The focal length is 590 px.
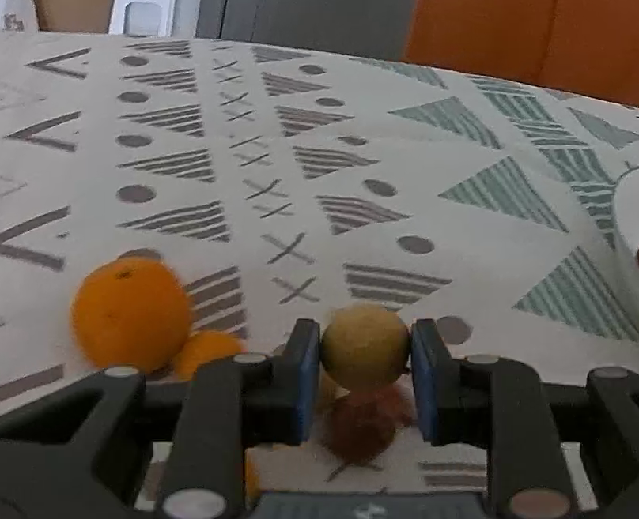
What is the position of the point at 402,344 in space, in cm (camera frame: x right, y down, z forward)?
(2.0, 2.1, 14.4)

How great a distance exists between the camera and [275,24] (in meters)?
1.59

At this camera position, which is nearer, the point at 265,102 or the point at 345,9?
the point at 265,102

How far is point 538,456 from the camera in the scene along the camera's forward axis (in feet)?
0.23

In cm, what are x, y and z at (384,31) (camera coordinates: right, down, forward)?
(19.0, -68.0, 166.5)

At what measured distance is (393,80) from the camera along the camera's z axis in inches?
16.77

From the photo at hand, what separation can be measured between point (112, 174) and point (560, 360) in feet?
0.75

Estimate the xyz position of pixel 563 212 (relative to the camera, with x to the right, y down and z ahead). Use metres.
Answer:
(0.149, -0.027, 0.337)

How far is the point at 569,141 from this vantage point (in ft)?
1.34

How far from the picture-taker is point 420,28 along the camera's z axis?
61.1 cm

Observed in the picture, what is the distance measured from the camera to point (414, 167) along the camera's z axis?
0.34m

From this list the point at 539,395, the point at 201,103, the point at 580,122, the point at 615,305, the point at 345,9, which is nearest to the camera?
the point at 539,395

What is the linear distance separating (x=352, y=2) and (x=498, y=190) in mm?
1436

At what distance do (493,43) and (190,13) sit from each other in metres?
1.12

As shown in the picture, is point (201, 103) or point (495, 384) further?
point (201, 103)

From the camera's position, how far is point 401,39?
169.4 centimetres

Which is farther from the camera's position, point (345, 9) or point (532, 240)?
point (345, 9)

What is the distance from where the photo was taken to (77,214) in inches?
9.82

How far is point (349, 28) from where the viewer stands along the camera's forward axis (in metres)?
1.64

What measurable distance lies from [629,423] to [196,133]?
0.28m

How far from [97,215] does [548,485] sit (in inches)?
9.12

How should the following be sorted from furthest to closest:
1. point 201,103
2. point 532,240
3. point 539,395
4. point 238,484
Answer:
point 201,103, point 532,240, point 539,395, point 238,484

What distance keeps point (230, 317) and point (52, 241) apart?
8.5cm
